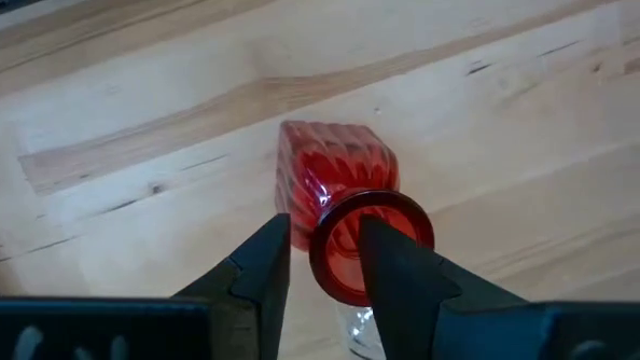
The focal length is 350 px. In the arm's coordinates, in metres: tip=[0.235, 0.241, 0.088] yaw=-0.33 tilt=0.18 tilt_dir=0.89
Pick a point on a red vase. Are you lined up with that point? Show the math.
Red vase: pixel (337, 171)
Where the gripper would land: (329, 229)
Offset right in the picture ≈ 0.005 m
Offset up in the picture ≈ 0.016 m
Picture right, in the arm's axes = (cos(yaw), sin(yaw)) = (cos(-0.33), sin(-0.33)) = (0.946, -0.324)
Picture up, in the arm's axes = (-sin(yaw), cos(yaw)) = (0.324, 0.946)
Move = offset right × picture right + offset up × picture up = 0.005 × (0.946, -0.324) + 0.016 × (0.324, 0.946) = (0.010, 0.014) m
Target = tip + move = (0.235, 0.241) + (0.010, 0.014) = (0.245, 0.255) m
Distance to move = √(0.010² + 0.014²) = 0.017 m
Lined up (within 0.02 m)? 0.017 < 0.02, so yes
